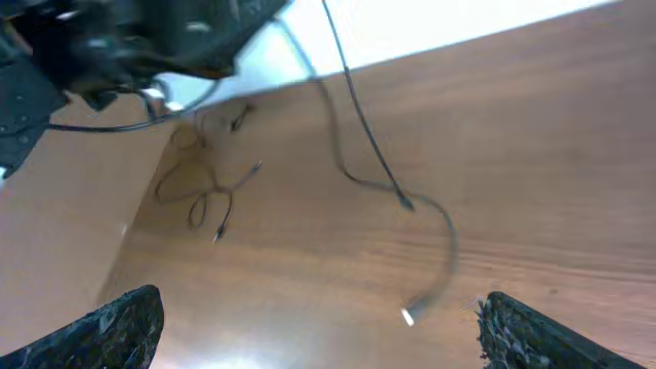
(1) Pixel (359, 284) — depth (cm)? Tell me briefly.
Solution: Looking through the camera, pixel (359, 284) is about 51.1 centimetres away.
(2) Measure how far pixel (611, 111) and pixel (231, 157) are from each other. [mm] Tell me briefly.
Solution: A string stretched from pixel (611, 111) to pixel (231, 157) would measure 734 millimetres.
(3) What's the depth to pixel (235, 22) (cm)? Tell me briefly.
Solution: Seen from the camera, pixel (235, 22) lies at a depth of 22.4 centimetres.
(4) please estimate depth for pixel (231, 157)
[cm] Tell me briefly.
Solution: Pixel (231, 157) has a depth from the camera of 83.8 centimetres.
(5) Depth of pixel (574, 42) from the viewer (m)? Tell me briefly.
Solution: The range from the camera to pixel (574, 42) is 0.497 metres.
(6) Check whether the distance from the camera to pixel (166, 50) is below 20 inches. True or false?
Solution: true
